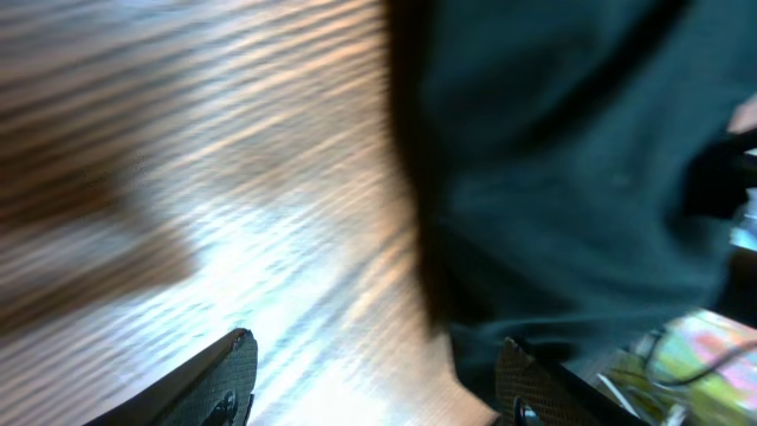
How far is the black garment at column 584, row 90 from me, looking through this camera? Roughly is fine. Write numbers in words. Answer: five inches
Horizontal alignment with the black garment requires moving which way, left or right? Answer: right
